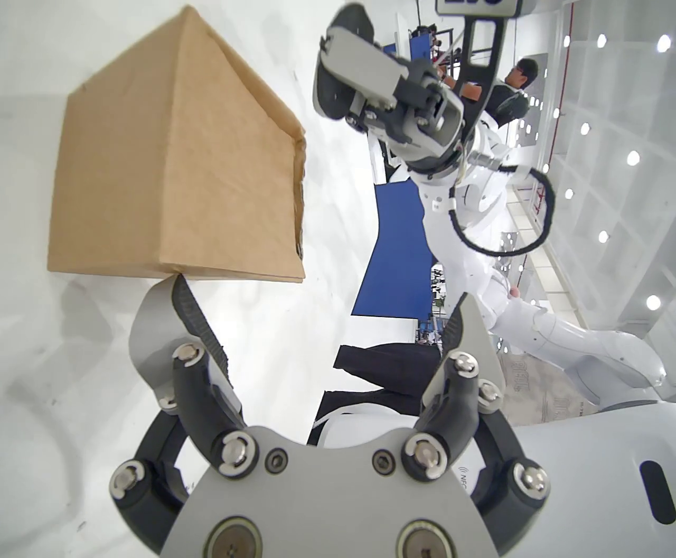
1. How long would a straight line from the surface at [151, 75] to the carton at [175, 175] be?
I get 1.5 inches.
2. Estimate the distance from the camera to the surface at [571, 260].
Close to 215.0 inches.
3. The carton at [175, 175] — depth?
3.0 inches or so.
